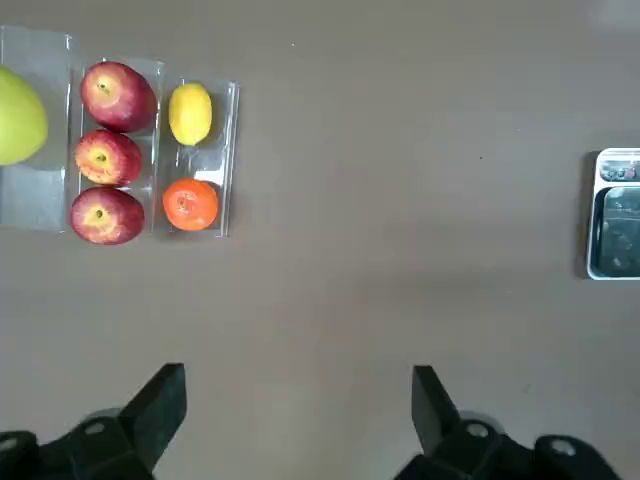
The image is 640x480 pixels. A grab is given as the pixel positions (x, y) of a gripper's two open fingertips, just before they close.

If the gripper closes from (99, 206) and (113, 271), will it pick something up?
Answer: No

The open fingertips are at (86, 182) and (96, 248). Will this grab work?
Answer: Yes

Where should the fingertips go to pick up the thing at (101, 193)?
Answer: [[90, 182], [102, 248]]

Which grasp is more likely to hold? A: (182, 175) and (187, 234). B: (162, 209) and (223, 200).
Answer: A

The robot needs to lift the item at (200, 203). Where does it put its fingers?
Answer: [[189, 173], [196, 235]]

